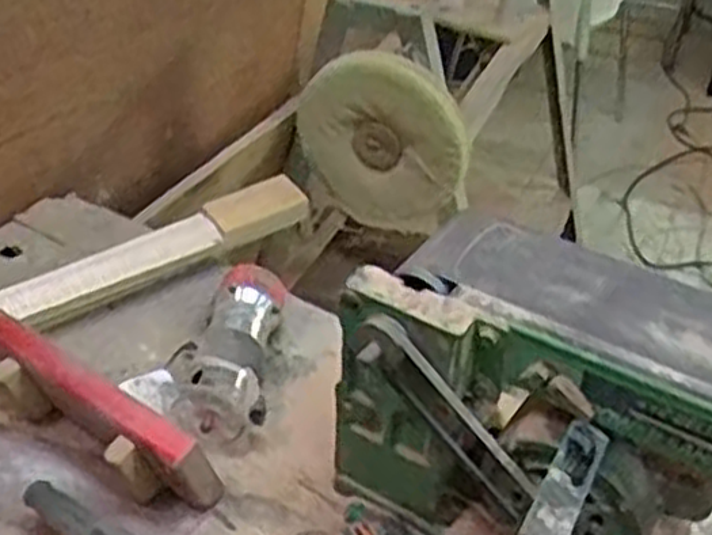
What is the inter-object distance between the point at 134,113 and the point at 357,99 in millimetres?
335

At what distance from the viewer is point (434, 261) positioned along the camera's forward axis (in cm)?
74.2

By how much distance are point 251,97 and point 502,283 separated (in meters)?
1.052

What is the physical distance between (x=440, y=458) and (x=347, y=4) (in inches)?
33.65

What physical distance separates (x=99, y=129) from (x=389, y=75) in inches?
16.53

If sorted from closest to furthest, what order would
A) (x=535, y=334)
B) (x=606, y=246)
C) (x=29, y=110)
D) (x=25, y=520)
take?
(x=535, y=334)
(x=25, y=520)
(x=29, y=110)
(x=606, y=246)

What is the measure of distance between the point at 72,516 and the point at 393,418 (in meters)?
0.285

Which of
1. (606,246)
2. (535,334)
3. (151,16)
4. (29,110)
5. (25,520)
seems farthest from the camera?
(606,246)

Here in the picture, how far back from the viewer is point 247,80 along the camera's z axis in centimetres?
164.1

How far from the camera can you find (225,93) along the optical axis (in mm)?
1587

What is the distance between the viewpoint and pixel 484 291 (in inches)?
28.34

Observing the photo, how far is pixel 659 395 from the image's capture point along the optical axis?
64.8cm

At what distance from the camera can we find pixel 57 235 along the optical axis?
3.967 feet

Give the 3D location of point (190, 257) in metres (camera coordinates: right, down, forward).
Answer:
(-0.196, -0.012, 1.104)

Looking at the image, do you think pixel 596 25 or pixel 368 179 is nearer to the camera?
pixel 368 179

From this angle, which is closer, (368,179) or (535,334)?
(535,334)

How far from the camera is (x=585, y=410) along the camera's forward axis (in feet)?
2.266

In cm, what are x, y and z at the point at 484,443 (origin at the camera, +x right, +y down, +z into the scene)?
(9.9, 13.5, 71.9)

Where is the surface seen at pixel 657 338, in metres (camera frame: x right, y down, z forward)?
(0.217, 0.051, 0.675)

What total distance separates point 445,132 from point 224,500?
2.065ft

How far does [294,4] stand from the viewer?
169.5cm

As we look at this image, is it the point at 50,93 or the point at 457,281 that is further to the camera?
the point at 50,93

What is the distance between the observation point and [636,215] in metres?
2.383
